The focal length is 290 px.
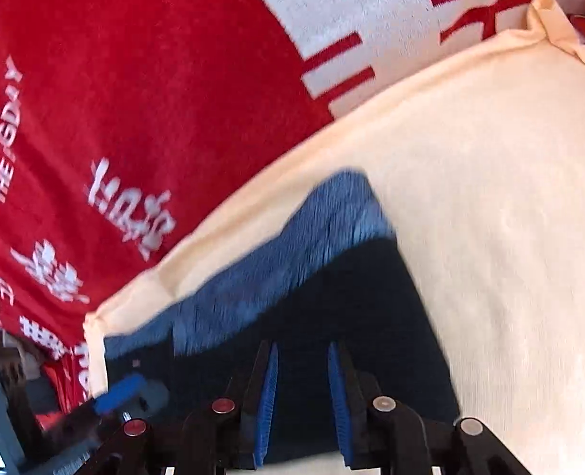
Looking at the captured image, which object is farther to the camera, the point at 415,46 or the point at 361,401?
the point at 415,46

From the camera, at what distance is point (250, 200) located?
0.999 feet

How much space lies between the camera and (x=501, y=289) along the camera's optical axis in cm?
13.8

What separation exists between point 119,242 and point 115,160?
192mm

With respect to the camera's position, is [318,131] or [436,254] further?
[318,131]

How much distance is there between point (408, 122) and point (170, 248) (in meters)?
0.313

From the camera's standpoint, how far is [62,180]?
0.303 metres

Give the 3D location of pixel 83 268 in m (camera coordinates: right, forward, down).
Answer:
(-0.382, 0.435, 0.042)

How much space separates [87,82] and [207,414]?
0.947 feet

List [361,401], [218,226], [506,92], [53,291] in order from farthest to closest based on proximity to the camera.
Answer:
[53,291] → [218,226] → [506,92] → [361,401]

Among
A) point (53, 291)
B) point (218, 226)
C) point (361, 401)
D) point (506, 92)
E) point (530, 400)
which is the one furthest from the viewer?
point (53, 291)

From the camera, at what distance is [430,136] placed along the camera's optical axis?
0.202 meters

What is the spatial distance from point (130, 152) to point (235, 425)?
0.265 m

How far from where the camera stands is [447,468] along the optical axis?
5.2 cm

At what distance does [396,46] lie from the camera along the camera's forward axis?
0.182 meters

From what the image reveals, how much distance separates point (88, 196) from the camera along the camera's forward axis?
0.319m

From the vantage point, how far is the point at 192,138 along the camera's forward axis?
9.49 inches

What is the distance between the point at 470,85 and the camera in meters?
0.188

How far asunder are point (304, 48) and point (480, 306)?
21.1 centimetres

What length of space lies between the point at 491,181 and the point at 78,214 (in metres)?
0.488

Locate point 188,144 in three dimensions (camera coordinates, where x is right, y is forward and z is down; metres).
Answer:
(-0.093, 0.246, -0.087)

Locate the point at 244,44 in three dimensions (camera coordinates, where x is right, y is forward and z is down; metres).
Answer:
(-0.036, 0.178, -0.143)

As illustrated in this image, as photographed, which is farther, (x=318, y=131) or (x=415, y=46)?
(x=318, y=131)
